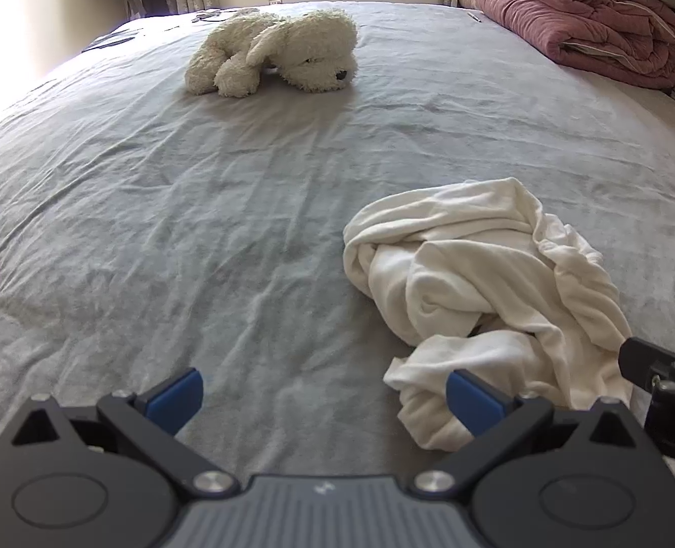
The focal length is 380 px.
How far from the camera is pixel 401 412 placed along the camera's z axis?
0.176m

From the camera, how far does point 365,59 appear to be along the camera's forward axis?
1.932 feet

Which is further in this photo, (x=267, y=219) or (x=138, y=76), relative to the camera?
(x=138, y=76)

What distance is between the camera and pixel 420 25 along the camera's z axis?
83.8 centimetres

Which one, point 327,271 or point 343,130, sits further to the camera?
point 343,130

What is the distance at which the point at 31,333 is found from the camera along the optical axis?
0.726ft

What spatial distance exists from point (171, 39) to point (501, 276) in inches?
44.44

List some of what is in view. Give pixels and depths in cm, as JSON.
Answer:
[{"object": "white shirt", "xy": [475, 290], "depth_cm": 20.1}, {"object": "bed", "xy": [177, 210], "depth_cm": 31.0}]

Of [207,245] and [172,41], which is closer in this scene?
[207,245]

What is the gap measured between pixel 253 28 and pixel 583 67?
76.5 centimetres

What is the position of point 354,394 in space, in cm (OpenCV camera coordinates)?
(1.0, 6.6, 20.0)

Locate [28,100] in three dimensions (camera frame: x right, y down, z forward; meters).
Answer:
(-0.844, -0.489, 0.698)

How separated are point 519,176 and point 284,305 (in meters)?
0.269

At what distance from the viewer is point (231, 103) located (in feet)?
1.525

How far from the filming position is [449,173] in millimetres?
345

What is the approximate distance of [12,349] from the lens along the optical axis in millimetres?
211

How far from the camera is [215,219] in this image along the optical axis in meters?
0.299

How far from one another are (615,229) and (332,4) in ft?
4.109
